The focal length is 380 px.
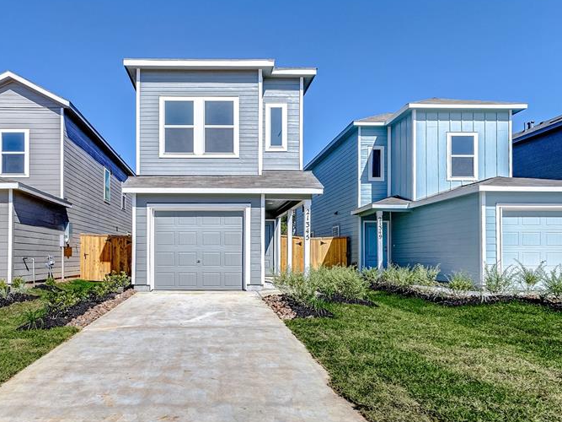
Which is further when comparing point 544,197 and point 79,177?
point 79,177

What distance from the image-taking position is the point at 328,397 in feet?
11.4

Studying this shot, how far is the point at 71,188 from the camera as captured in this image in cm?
1345

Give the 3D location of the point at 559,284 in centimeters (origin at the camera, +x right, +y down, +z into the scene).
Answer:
(575, 156, 856)

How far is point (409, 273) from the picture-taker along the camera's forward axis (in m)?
11.1

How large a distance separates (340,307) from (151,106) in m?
7.82

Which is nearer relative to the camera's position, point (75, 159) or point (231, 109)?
point (231, 109)

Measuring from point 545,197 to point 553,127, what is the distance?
25.8ft

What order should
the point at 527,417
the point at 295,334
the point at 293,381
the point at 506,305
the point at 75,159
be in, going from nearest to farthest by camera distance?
1. the point at 527,417
2. the point at 293,381
3. the point at 295,334
4. the point at 506,305
5. the point at 75,159

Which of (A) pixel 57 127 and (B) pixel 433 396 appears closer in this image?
(B) pixel 433 396

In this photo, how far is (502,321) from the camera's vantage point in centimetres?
707

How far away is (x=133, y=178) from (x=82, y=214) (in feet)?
19.2

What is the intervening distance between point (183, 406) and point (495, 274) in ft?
30.3

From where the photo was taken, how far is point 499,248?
1072 centimetres

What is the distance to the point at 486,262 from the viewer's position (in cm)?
1064

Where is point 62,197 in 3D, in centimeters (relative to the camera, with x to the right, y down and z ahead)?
(-781, -50, 1269)

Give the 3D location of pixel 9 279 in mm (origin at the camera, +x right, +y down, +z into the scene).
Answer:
(-7643, 1919, 9698)

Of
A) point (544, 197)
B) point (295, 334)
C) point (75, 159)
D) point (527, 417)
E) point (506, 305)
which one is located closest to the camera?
point (527, 417)

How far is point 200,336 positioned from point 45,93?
11.7 meters

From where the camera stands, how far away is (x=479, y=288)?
33.4 ft

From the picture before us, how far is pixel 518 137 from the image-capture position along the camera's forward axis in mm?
18669

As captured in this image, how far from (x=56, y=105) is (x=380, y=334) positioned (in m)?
13.1

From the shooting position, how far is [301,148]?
12.3 m
